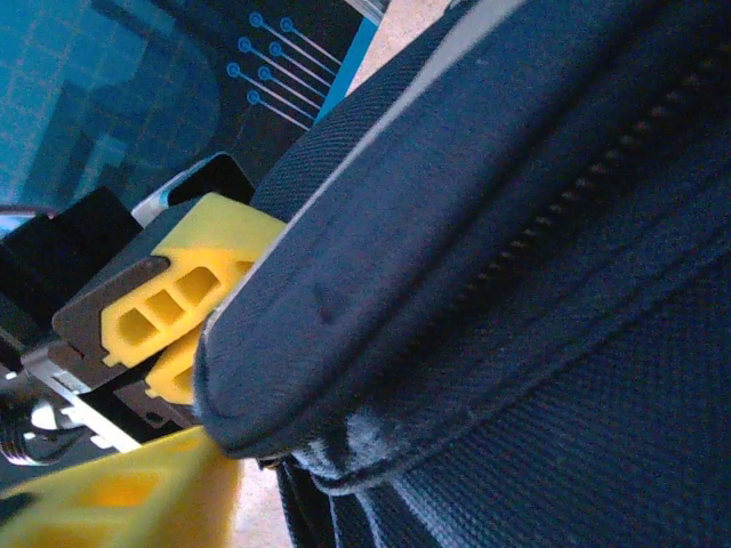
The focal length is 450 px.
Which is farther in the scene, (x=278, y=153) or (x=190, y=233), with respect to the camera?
(x=278, y=153)

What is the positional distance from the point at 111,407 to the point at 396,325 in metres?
0.121

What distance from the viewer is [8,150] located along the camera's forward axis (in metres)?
0.533

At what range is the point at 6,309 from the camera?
138 millimetres

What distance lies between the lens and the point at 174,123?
0.604 meters

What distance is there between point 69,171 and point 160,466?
0.629m

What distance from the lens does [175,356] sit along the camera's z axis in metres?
0.135

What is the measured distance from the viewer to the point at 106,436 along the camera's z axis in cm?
14.9

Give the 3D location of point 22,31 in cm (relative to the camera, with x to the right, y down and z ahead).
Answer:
(-39.2, -28.1, 50.4)

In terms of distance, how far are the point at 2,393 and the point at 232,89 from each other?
0.562m

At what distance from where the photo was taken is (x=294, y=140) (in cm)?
68.5

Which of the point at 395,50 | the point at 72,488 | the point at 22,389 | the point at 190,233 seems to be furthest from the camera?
the point at 395,50

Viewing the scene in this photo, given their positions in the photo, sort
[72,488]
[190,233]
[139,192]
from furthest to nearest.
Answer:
[139,192] → [190,233] → [72,488]

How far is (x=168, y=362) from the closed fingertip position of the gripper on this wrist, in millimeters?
76

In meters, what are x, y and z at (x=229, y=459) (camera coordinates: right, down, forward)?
(-0.027, 0.035, 0.085)

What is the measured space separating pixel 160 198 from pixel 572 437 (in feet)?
0.615

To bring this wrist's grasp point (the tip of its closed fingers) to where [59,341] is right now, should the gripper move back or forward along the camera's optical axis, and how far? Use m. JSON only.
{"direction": "forward", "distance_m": 0.033}

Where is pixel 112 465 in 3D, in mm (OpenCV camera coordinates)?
(-42, 30, 72)

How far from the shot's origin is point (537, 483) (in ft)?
0.199

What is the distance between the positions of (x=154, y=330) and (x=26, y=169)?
0.567 metres

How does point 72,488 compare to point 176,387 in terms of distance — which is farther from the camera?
point 176,387

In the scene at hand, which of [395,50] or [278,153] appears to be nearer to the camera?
[395,50]

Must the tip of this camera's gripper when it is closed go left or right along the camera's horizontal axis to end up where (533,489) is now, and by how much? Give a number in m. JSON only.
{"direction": "right", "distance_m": 0.021}

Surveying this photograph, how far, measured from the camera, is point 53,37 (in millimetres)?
517

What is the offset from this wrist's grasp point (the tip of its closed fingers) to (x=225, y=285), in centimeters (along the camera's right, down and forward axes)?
(-4.2, -3.2, 3.4)

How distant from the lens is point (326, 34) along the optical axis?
65.5 cm

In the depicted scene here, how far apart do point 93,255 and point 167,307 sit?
2.11 inches
